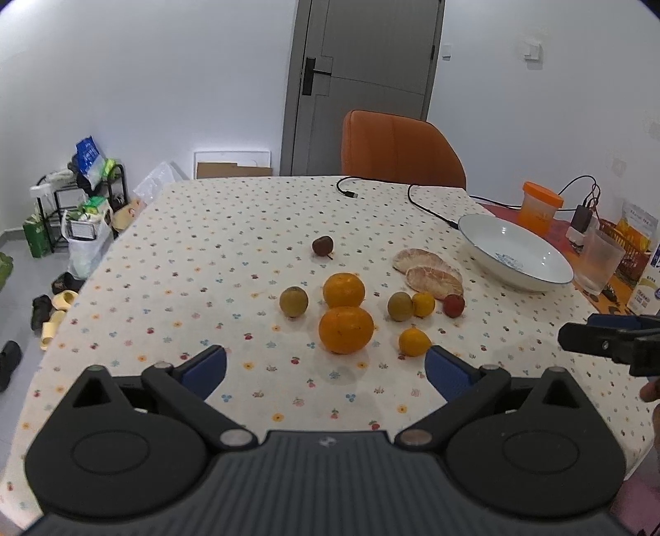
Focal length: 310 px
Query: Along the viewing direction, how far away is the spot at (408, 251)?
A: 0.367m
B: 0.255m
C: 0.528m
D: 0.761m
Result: A
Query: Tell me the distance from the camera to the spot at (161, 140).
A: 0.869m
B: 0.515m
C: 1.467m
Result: C
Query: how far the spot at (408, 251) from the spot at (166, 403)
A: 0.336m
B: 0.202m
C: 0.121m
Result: A
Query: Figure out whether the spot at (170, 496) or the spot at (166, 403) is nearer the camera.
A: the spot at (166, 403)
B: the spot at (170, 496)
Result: B
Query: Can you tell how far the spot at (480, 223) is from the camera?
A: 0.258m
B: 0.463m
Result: B
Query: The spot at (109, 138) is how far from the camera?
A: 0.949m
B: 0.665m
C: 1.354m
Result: C
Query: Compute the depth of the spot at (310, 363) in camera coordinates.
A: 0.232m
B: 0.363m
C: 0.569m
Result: A
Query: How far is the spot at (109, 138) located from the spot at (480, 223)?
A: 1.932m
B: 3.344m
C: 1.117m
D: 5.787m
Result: A
